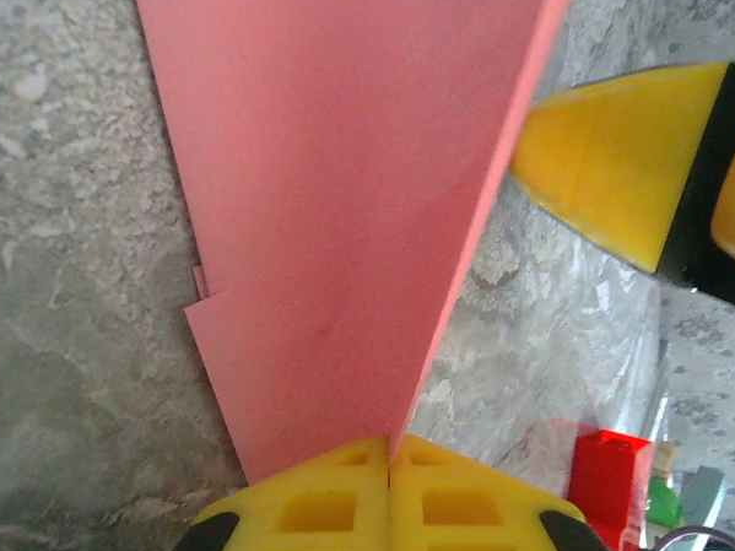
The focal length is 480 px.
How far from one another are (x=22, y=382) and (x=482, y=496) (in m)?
0.064

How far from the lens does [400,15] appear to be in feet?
0.232

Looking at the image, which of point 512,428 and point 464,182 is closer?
point 464,182

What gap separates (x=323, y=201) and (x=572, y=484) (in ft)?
0.861

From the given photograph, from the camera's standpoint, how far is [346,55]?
7.3 cm

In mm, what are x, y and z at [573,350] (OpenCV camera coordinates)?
(110, 40, 254)

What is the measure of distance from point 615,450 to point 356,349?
241 millimetres

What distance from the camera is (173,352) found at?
78 millimetres

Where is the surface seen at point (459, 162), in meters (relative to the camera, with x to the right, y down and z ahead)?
(0.014, -0.017, 0.074)

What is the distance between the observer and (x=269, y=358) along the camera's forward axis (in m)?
0.083

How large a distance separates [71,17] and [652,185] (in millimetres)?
132

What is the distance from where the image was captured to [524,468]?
0.686 ft

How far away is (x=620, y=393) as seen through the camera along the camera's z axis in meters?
0.363

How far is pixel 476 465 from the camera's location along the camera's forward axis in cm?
7.4

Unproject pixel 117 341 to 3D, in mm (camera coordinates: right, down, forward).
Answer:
(-36, 10, 71)

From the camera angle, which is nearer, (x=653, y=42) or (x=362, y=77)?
(x=362, y=77)

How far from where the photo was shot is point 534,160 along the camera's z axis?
117 millimetres

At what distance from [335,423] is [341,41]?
0.210 feet

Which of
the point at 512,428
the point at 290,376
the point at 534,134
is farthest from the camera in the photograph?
the point at 512,428

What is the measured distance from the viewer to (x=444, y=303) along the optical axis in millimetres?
80

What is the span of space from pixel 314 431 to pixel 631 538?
0.897ft

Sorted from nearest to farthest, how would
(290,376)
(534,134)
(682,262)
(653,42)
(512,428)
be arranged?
(290,376) < (534,134) < (682,262) < (512,428) < (653,42)

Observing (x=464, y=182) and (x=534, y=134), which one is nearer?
(x=464, y=182)
